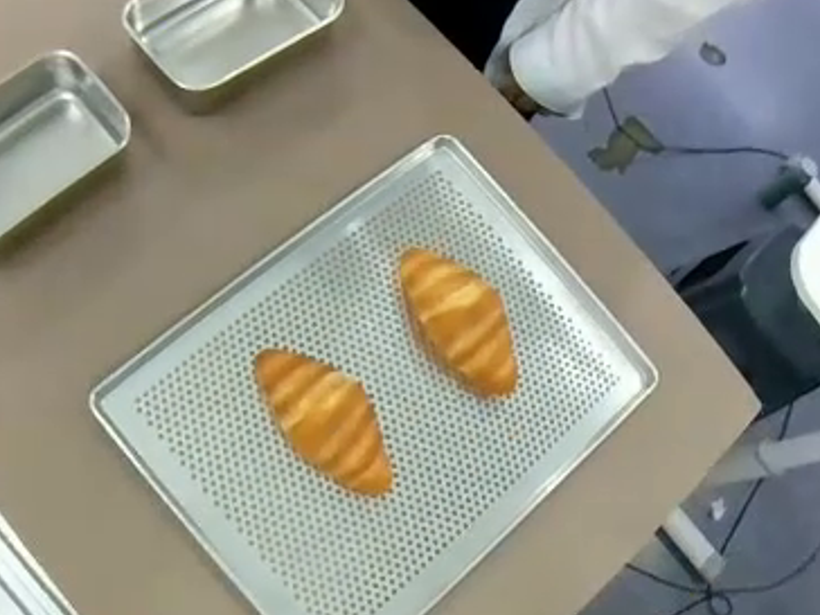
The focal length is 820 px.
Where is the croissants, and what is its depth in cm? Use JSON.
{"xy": [325, 422], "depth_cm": 62.2}
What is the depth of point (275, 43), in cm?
72.4
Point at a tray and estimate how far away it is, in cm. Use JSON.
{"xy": [546, 440], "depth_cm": 69.9}
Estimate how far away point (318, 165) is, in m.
0.712
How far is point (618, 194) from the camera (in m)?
1.813
